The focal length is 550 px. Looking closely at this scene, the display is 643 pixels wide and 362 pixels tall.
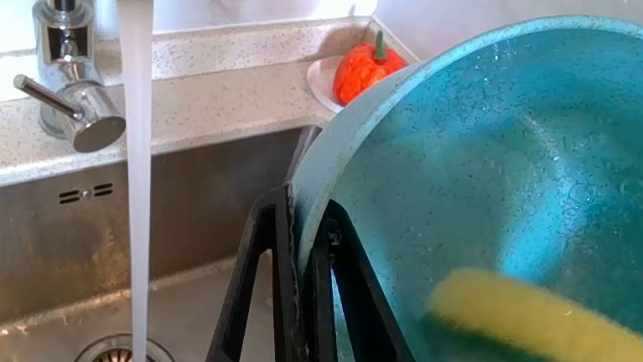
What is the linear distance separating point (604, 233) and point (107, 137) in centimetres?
32.5

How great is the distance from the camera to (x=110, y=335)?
549 mm

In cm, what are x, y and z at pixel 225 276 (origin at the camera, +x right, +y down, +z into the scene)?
(-11.6, 11.4, 64.6)

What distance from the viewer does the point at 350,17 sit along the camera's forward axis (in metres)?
0.677

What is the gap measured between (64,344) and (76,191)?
0.185m

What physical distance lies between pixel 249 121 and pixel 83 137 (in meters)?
0.192

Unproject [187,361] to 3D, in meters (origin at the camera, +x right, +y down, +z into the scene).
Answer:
(-0.142, 0.192, 0.557)

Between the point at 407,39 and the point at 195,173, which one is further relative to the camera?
the point at 407,39

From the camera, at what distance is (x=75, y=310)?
552mm

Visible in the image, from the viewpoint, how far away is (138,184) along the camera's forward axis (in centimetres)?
26.7

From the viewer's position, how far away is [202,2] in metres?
0.546

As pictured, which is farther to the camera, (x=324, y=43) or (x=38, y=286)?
(x=324, y=43)

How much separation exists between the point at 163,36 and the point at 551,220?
433 millimetres

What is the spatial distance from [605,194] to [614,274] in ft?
0.097

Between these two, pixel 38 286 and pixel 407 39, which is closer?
pixel 38 286

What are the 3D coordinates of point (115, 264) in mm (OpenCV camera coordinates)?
(-215, 86, 546)

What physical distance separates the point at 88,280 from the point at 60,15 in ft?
0.889

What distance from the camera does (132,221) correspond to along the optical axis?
10.94 inches

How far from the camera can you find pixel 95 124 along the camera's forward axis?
38.0cm

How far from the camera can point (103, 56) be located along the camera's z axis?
1.577ft

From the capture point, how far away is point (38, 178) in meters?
0.419
